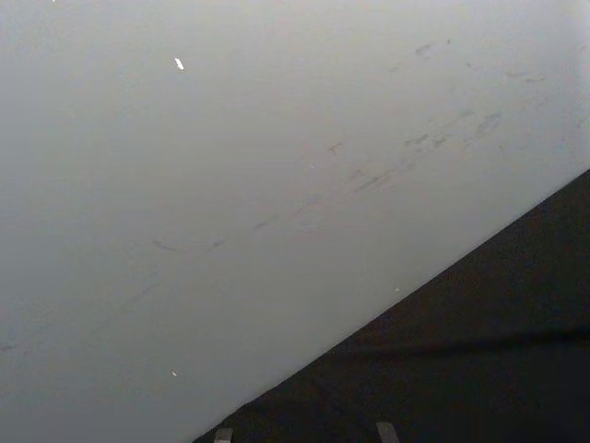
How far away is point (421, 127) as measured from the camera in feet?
1.381

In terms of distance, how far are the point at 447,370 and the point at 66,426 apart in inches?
13.29

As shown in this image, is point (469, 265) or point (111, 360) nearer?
point (111, 360)

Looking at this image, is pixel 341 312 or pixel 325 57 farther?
pixel 341 312

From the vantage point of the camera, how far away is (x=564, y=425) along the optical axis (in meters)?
0.214

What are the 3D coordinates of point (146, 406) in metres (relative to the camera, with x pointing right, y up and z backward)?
(-0.145, -0.184, -0.348)

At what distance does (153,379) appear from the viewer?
1.142 feet

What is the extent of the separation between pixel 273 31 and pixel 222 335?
30.5cm

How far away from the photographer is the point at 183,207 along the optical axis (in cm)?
34.2

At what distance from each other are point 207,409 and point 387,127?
0.355 m

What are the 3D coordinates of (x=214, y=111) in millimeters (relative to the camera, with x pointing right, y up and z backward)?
(-78, 99, -343)

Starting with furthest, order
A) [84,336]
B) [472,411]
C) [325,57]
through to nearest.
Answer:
[325,57], [84,336], [472,411]

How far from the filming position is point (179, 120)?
33.3 centimetres

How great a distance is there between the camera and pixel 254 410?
0.355 m

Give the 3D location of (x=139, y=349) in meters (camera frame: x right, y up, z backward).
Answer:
(-0.148, -0.126, -0.341)

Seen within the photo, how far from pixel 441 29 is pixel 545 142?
22.0 cm

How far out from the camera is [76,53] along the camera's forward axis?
11.88 inches

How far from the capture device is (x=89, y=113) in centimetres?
30.9

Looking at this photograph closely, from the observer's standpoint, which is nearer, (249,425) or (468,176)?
(249,425)

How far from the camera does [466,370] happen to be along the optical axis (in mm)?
278

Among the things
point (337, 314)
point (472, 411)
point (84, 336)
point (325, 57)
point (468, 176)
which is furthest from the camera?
point (468, 176)

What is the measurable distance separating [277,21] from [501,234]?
332 millimetres

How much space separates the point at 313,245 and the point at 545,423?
236 mm
